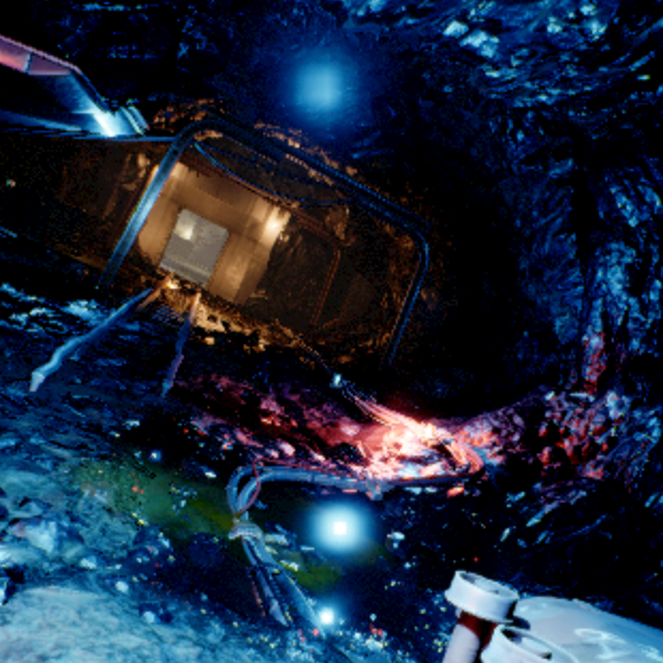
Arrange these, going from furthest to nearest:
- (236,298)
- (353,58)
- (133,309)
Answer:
1. (236,298)
2. (133,309)
3. (353,58)

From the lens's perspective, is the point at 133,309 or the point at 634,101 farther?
the point at 133,309

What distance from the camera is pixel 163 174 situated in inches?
488

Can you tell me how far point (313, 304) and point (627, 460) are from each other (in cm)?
1878

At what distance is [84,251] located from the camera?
56.7 feet

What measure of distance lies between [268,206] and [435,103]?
51.7ft

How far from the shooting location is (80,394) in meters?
5.25

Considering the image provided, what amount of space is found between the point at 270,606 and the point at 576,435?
5085 mm

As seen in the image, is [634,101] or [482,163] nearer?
[634,101]

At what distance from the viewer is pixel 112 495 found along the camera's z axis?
11.7 feet

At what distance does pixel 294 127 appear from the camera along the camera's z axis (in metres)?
10.9

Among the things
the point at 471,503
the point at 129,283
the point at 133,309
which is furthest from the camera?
the point at 129,283

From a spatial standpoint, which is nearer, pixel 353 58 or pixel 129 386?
pixel 129 386

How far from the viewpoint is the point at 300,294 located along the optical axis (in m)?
24.5

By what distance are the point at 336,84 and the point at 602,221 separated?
14.8 ft

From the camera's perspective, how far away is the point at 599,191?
26.1 ft

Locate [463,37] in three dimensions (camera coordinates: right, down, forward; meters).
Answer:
(0.89, -1.92, 4.91)

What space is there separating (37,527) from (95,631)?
71 centimetres

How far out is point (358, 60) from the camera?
8955 mm

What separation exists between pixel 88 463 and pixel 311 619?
63.6 inches

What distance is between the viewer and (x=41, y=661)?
6.55 ft

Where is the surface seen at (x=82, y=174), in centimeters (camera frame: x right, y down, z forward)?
(-675, -410, 1970)

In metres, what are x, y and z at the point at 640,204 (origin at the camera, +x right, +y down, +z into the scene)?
(3.30, -1.30, 7.45)
